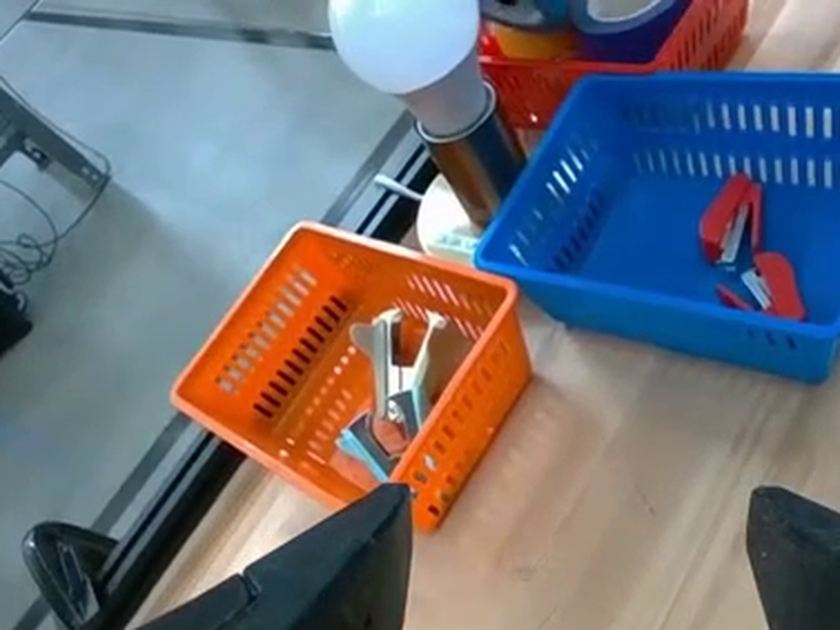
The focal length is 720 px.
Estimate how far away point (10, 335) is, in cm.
235.4
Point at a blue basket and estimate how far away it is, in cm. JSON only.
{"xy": [593, 241], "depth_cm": 35.2}
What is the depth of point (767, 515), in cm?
10.0
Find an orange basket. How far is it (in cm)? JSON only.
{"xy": [277, 379], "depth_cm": 38.2}
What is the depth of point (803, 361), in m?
0.258
